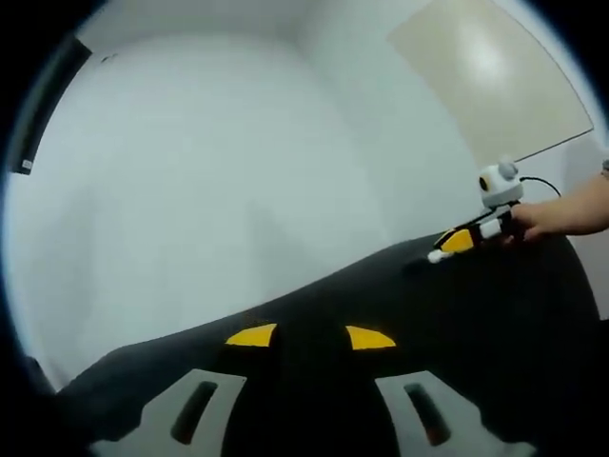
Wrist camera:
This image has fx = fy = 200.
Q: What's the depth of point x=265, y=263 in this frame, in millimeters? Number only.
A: 644
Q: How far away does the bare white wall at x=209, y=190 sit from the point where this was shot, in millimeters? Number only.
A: 586
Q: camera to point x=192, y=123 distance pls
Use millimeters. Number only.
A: 575
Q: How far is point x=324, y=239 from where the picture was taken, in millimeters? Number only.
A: 770
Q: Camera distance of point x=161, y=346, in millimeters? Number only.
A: 325
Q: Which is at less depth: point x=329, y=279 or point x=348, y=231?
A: point x=329, y=279
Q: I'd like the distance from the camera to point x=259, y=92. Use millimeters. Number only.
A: 744
